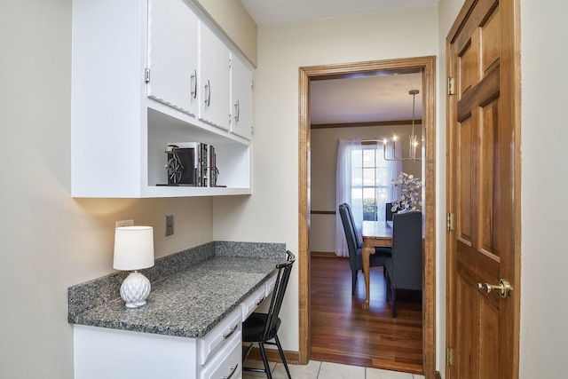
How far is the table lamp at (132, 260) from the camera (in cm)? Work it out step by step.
Endpoints: (133, 225), (133, 308)
Actual span ≈ 35.1 cm
Apparent span = 308 - 225 = 83 px
Focal length ≈ 320 px
Depth = focal length * actual span / apparent span = 320 * 35.1 / 83 = 135.3 cm
